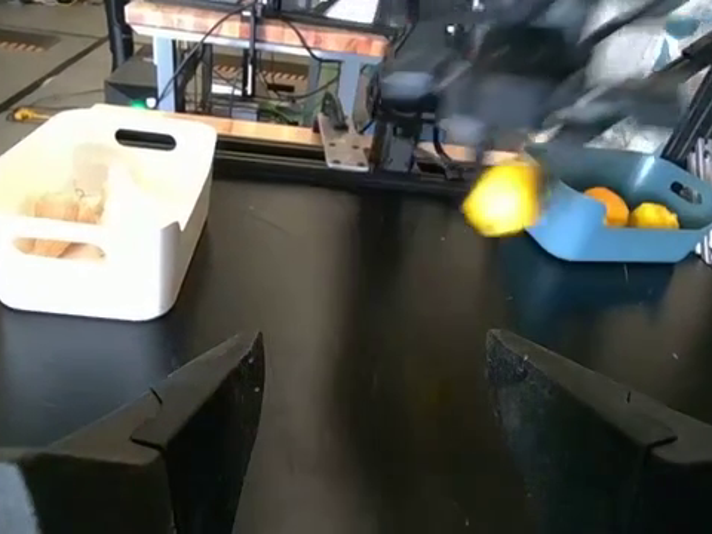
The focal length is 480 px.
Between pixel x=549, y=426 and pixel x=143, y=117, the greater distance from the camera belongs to pixel x=143, y=117.
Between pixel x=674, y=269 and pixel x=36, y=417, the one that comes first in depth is pixel x=36, y=417.
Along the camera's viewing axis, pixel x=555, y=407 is 79 mm out.
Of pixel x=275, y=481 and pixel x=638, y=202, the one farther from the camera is pixel x=638, y=202.
